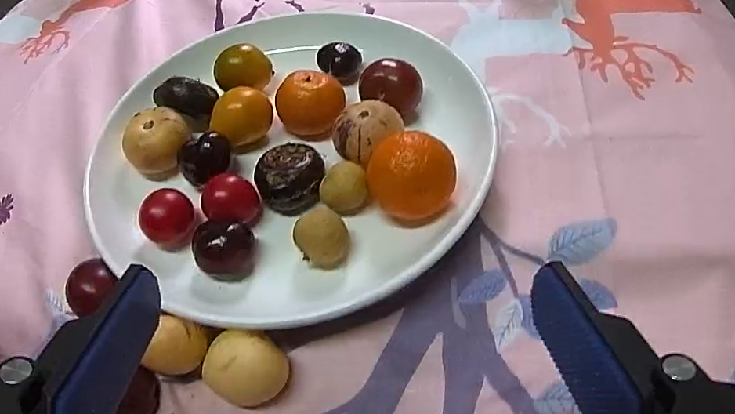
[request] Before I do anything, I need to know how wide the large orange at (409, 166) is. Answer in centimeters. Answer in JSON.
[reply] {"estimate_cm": 4.6}
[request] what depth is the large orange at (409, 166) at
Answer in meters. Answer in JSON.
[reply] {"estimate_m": 0.238}
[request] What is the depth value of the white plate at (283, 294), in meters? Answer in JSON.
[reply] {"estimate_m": 0.235}
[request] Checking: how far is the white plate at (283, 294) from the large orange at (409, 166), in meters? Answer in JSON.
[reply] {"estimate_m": 0.091}
